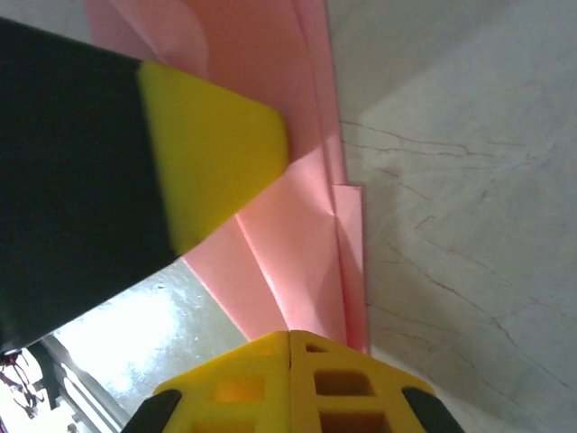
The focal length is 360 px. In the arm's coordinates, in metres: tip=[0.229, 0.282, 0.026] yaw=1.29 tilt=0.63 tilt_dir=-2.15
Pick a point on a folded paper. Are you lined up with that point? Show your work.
Folded paper: at (297, 235)
Going straight down, the gripper lands at: (317, 326)
Offset right in the image ≈ -0.007 m
Offset up in the image ≈ 0.027 m
Image right, in the arm's axes = (cos(yaw), sin(yaw)) = (cos(1.29), sin(1.29)) = (0.277, 0.961)
Image up, in the arm's axes = (-sin(yaw), cos(yaw)) = (-0.961, 0.277)
Move = offset right * image right + offset up * image up = -0.007 * (0.277, 0.961) + 0.027 * (-0.961, 0.277) = (-0.028, 0.001) m
New position = tip + move = (0.229, 0.282) + (-0.028, 0.001) = (0.201, 0.283) m
Length of the move = sqrt((-0.028)^2 + 0.001^2) = 0.028 m
Lined up (within 0.02 m)? 0.028 >= 0.02, so no
